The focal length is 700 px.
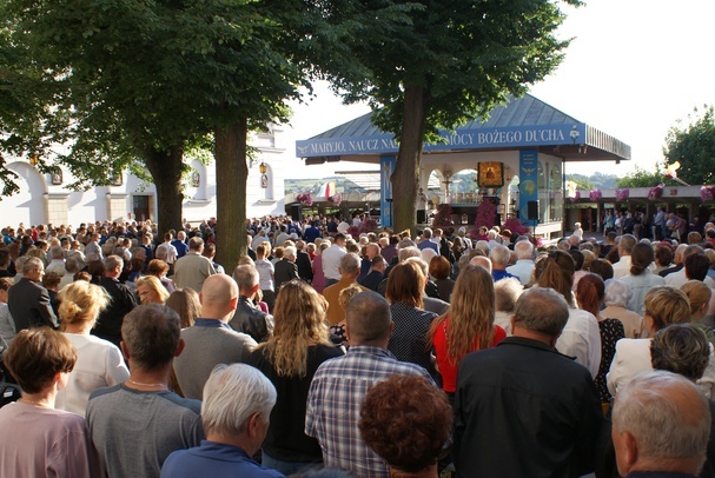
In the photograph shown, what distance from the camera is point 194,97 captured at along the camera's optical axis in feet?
40.2

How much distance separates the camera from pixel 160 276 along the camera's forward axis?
8.12m

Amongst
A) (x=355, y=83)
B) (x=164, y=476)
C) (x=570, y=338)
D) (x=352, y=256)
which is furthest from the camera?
(x=355, y=83)

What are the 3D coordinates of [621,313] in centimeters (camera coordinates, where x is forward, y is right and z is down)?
(524, 201, 57)

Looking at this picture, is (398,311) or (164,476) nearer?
(164,476)

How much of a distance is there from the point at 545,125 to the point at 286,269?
829 inches

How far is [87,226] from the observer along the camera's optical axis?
999 inches

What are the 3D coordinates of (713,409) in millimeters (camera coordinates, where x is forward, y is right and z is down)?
(2948, 1535, 734)

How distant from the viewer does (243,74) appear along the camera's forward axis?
12.5m

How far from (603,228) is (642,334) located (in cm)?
3566

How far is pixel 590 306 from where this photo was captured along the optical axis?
5001mm

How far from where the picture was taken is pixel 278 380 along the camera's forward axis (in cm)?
378

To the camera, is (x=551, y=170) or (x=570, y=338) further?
(x=551, y=170)

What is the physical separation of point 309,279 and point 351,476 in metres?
11.5

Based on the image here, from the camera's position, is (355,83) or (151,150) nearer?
(355,83)

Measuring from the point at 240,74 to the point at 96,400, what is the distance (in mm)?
10119

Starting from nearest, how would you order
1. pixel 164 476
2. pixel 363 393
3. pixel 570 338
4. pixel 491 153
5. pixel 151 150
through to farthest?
1. pixel 164 476
2. pixel 363 393
3. pixel 570 338
4. pixel 151 150
5. pixel 491 153

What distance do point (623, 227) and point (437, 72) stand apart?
1738 centimetres

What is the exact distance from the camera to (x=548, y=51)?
63.1ft

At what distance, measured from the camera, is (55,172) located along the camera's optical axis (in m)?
17.4

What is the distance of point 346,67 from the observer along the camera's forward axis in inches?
569

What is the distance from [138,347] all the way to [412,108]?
16984 millimetres

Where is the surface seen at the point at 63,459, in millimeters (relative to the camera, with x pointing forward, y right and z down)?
(2994, -1244, 935)
